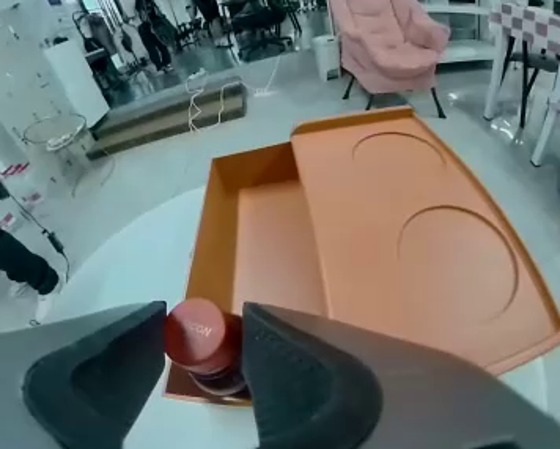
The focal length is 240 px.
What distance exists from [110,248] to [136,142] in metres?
2.275

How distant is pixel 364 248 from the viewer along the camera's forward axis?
0.524ft

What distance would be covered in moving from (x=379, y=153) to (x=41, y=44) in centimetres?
310.9

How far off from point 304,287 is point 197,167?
5.213ft

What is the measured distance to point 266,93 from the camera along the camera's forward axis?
2247 millimetres

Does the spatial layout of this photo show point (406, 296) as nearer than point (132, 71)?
Yes

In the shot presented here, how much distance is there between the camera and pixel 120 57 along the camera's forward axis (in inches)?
111.22

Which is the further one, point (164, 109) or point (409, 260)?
point (164, 109)

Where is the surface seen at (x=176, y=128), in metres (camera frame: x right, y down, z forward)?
(-0.935, -0.901, 1.958)

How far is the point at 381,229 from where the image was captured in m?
0.167

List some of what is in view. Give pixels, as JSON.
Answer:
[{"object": "small bottle", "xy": [206, 337]}]

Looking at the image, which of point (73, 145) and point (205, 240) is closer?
point (205, 240)

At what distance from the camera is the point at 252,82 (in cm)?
229.7

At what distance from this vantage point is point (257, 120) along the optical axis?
1913 millimetres

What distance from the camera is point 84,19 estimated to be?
2011 millimetres

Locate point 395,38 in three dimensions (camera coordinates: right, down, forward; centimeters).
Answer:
(91.4, -123.4, 141.0)

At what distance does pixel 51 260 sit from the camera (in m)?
1.180

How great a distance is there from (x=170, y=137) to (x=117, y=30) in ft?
9.715
